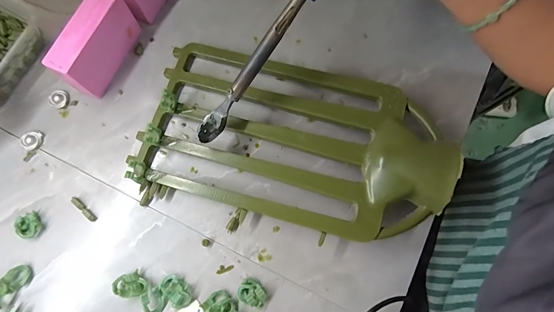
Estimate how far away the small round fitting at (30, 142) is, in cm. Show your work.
Edge pixels: (19, 139), (43, 139)
Real size: about 2.8 cm
Size in pixels = 43 - 19 = 24 px
Focal length: about 320 px
Distance from the camera = focal length * real size / size in pixels = 320 * 2.8 / 24 = 37.3 cm
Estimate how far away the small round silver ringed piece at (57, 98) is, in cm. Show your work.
Edge pixels: (48, 99), (69, 99)
Real size: about 2.7 cm
Size in pixels = 69 - 48 = 21 px
Distance from the camera = focal length * real size / size in pixels = 320 * 2.7 / 21 = 41.1 cm
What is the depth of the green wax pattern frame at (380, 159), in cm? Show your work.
Edge pixels: (138, 131), (452, 195)
Real size: about 35.4 cm
Size in pixels = sqrt((452 - 138)^2 + (195 - 131)^2) = 320 px
Distance from the camera = focal length * real size / size in pixels = 320 * 35.4 / 320 = 35.4 cm
